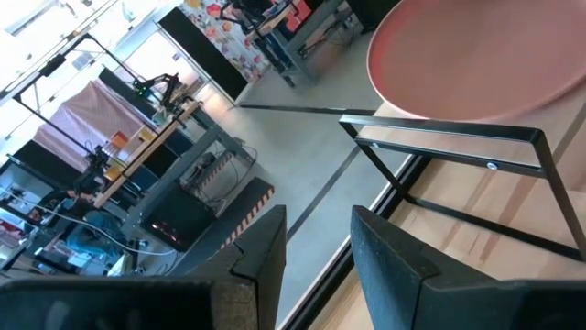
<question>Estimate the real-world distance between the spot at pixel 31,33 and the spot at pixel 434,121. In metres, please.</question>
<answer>about 4.834 metres</answer>
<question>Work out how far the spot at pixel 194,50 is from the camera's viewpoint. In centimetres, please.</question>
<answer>about 471.9 centimetres</answer>
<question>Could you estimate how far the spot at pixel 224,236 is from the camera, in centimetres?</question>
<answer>about 255.4 centimetres</answer>
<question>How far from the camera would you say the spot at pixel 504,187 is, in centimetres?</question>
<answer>about 36.2 centimetres</answer>
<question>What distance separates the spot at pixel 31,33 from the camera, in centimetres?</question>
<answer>about 348.3 centimetres</answer>
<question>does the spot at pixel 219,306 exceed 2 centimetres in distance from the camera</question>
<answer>yep</answer>
